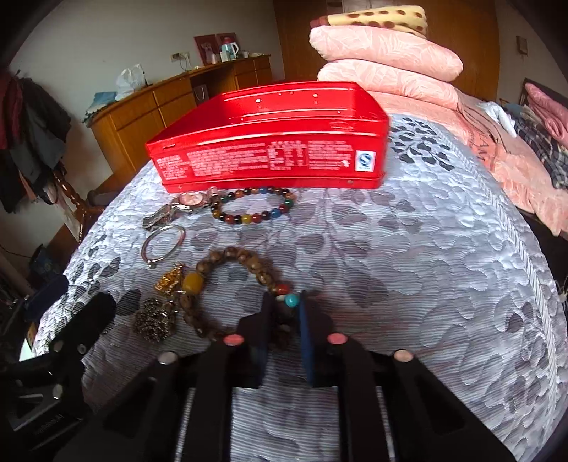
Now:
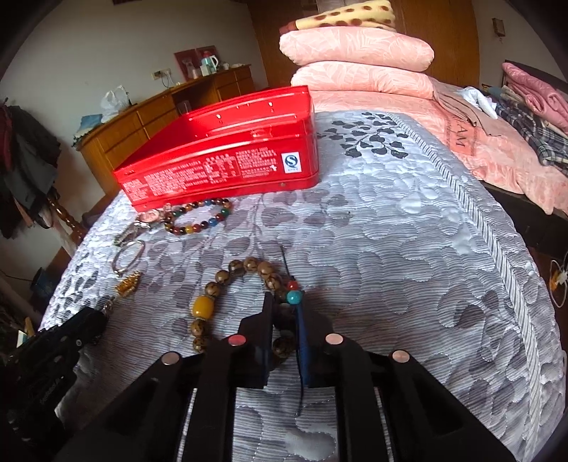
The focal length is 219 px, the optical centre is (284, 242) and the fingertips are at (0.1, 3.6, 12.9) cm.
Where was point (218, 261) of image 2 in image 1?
[290, 258]
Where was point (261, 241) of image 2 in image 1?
[338, 241]
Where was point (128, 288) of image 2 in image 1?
[169, 284]
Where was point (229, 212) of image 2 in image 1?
[292, 204]
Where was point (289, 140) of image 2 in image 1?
[368, 137]
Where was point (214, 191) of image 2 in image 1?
[269, 179]
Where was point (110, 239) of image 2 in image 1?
[135, 221]
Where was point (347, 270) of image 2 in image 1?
[427, 276]
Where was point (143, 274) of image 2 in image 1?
[188, 267]
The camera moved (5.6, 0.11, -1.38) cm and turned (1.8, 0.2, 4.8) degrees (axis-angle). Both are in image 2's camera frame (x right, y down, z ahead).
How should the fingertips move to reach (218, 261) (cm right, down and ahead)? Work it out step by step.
Same point in image 1: (290, 258)
Lens distortion: small
Corrected for the turn = (290, 258) rotated by (-1.8, -0.2, -4.8) degrees = (291, 264)
Disparity in x = 291 − 218 = 73 px
Pixels from centre = 291 − 284 = 7 px
Depth = (focal length × move right − pixels from centre × move ahead) / disparity = (219 × 5.6 − 7 × (-1.38)) / 73 = (1226.4 − (-9.66)) / 73 = 1236.06 / 73 = 16.9 cm
Right of the camera ≈ -5.3 cm
Down from the camera ≈ 1.5 cm
Offset = (right, down, depth) − fingertips = (-5.3, 1.5, 16.9) − (0.1, 3.6, 12.9) = (-5.4, -2.1, 4.0) cm
Is that point where the fingertips would close? no
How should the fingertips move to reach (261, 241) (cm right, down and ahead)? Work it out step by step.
Same point in image 1: (338, 241)
Lens distortion: small
Corrected for the turn = (338, 241) rotated by (-1.8, -0.2, -4.8) degrees = (337, 243)
Disparity in x = 337 − 261 = 76 px
Pixels from centre = 337 − 284 = 53 px
Depth = (focal length × move right − pixels from centre × move ahead) / disparity = (219 × 5.6 − 53 × (-1.38)) / 76 = (1226.4 − (-73.14)) / 76 = 1299.54 / 76 = 17.1 cm
Right of the camera = (x − centre x) × depth / focal length = (261 − 284) × 17.1 / 219 = -1.8 cm
Down from the camera = (y − centre y) × depth / focal length = (241 − 242) × 17.1 / 219 = -0.1 cm
Offset = (right, down, depth) − fingertips = (-1.8, -0.1, 17.1) − (0.1, 3.6, 12.9) = (-1.9, -3.7, 4.2) cm
Is that point where the fingertips would close? no
